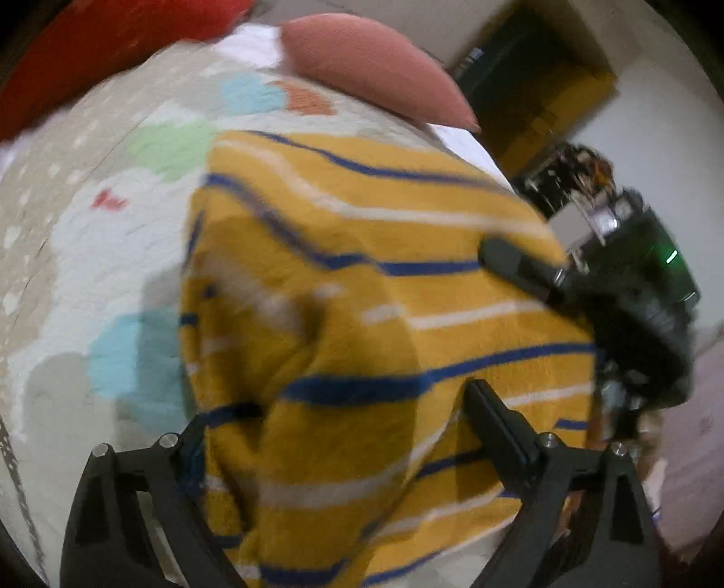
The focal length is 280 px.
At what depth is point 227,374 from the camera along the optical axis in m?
0.087

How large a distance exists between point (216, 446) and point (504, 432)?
0.094 m

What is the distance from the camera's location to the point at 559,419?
3.87 inches

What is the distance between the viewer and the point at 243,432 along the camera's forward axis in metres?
0.081

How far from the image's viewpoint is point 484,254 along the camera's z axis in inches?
4.56

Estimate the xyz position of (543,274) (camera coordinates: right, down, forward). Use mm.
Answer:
(82, -12, 103)

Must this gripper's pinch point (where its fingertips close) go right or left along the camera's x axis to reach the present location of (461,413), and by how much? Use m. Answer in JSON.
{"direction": "right", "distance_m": 0.038}

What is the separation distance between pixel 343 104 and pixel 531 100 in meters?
2.953

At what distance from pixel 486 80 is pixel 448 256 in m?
3.417

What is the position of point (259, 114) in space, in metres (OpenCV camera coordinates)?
(-0.106, -0.201, 0.234)

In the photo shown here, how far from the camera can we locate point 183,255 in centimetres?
12.9

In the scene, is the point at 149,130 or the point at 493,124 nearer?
the point at 149,130

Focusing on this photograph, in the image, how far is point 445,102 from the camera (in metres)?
0.403

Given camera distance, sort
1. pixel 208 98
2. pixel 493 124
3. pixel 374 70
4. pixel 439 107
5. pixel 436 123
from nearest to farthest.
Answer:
pixel 208 98, pixel 374 70, pixel 439 107, pixel 436 123, pixel 493 124

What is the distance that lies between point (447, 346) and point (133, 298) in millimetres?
143

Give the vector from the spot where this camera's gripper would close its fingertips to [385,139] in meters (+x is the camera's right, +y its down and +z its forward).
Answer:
(0.038, -0.266, 0.216)

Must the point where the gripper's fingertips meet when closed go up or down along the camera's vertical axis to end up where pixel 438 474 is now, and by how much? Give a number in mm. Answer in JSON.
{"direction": "down", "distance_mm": 27}

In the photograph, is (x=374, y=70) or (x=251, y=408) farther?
(x=374, y=70)

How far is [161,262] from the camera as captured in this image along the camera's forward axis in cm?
11.9

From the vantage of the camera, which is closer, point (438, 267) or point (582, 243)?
point (438, 267)

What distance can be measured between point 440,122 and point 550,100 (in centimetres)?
264.5

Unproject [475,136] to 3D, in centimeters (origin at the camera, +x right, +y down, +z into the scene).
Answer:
(133.5, -189.1, 255.5)

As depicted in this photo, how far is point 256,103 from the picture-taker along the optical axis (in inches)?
9.36

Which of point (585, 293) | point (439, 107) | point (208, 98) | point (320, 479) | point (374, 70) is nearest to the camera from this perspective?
point (320, 479)

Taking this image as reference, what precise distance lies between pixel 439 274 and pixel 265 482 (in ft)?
0.323

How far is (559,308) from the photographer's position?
0.355 ft

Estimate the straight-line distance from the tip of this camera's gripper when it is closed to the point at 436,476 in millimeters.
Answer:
62
